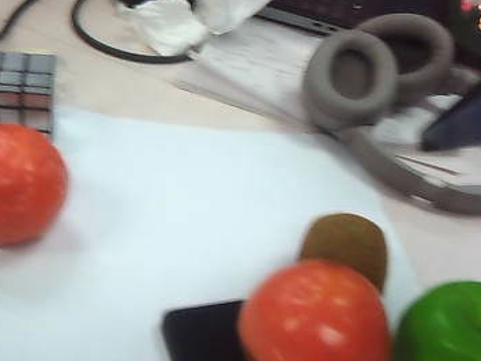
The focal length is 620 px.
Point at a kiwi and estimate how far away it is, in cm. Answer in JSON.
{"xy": [349, 240], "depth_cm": 37.8}
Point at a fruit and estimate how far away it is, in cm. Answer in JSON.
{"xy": [473, 349], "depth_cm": 31.4}
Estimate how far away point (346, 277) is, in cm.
31.4
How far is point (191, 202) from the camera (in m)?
0.467
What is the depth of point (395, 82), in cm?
52.7
